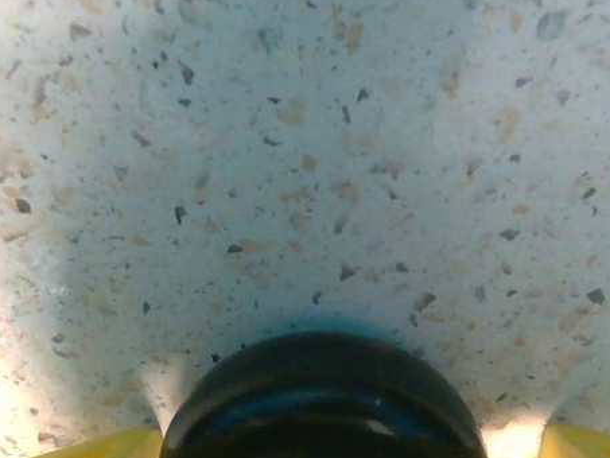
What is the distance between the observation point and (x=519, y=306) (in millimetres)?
77

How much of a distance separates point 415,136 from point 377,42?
13 millimetres

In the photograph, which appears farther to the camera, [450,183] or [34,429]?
[34,429]

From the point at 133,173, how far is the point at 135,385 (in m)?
0.04

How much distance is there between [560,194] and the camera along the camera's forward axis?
0.07 metres

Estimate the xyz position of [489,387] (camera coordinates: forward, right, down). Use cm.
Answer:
(8.4, 3.0, 2.6)

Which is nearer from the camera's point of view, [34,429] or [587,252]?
[587,252]

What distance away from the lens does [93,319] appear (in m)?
0.08

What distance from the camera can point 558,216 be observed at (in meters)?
0.07

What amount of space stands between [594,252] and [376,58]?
0.04m

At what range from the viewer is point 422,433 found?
0.07m

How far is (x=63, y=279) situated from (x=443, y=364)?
60 millimetres

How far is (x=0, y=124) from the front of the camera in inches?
2.85

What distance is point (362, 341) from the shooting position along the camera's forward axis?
0.08m

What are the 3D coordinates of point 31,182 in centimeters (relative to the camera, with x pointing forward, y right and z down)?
(7.5, -3.7, -0.6)

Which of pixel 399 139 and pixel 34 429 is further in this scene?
pixel 34 429

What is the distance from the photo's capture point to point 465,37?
64mm

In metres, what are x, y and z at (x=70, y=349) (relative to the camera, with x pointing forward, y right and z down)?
(0.086, -0.037, 0.019)

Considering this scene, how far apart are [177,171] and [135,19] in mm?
19

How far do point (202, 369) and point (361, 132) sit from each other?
0.05 m

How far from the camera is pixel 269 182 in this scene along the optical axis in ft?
0.24
